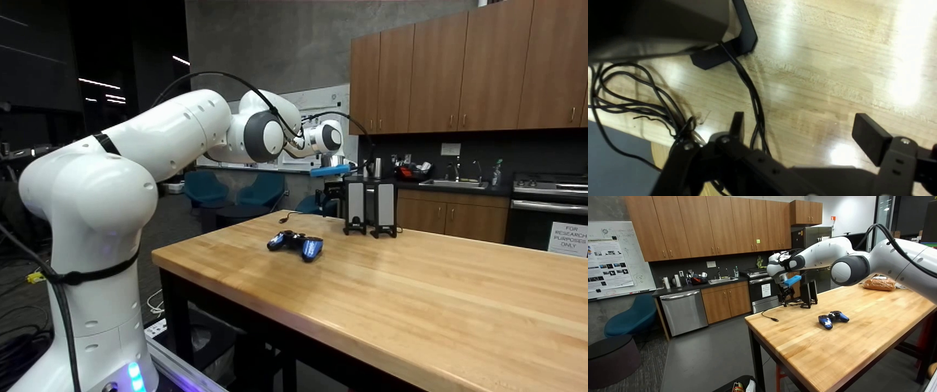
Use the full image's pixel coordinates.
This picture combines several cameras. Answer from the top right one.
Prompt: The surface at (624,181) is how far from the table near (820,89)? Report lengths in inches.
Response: 68.6

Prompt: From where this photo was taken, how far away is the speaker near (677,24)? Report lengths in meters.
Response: 0.074

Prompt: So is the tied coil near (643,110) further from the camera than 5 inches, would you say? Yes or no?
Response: Yes.

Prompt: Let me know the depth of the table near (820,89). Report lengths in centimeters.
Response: 18.4

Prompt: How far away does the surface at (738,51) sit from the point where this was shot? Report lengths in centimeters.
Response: 18.5

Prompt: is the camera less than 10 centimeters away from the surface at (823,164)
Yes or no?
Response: No.

